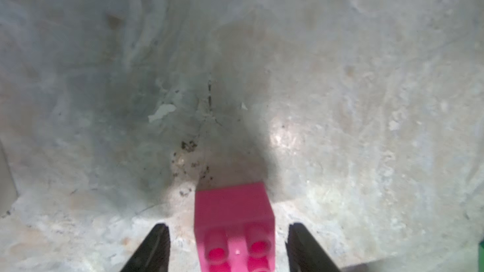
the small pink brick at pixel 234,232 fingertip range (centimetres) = 0.4
